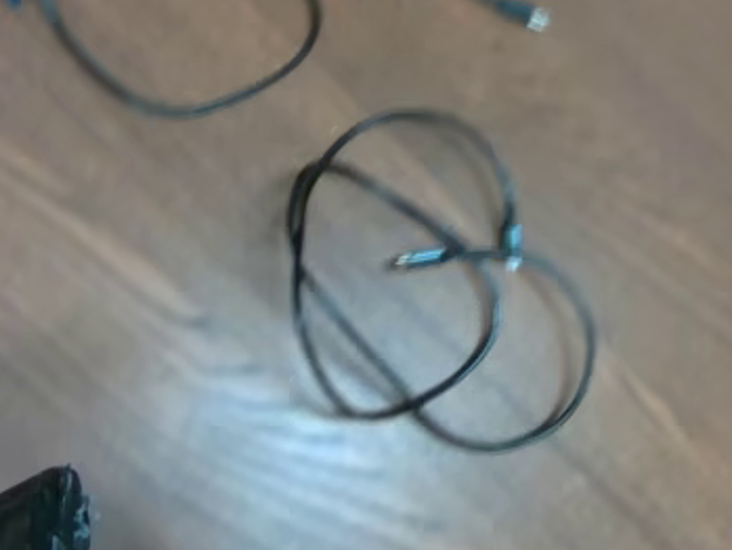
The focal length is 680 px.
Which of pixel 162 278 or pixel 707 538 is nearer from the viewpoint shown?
pixel 162 278

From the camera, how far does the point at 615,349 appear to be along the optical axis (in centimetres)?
45.8

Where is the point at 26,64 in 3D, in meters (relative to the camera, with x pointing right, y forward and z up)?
(-0.184, 0.385, 0.115)

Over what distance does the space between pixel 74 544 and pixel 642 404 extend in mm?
429

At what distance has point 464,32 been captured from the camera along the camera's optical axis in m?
0.475

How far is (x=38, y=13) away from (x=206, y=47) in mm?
90

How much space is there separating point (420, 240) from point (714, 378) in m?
0.245

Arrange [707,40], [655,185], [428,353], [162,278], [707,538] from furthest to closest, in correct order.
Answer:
[707,40]
[655,185]
[707,538]
[428,353]
[162,278]

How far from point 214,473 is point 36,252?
147mm

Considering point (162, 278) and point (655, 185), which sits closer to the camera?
point (162, 278)

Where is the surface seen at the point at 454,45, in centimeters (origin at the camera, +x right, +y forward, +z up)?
(6.2, 47.0, 16.0)

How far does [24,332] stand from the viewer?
35.8 cm

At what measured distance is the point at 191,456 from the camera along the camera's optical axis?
368 mm

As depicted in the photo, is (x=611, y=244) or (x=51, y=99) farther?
(x=611, y=244)

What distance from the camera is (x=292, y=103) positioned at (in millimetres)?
426

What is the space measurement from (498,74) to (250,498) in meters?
0.322

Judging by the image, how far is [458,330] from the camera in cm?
42.7

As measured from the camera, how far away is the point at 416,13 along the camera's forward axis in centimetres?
46.7

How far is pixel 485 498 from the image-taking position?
409mm

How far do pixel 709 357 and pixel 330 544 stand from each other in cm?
30.3

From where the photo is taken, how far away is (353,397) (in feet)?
1.309

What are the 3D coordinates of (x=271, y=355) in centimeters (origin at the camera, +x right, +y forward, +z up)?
(-5.2, 39.0, -4.5)

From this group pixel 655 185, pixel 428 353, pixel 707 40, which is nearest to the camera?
pixel 428 353
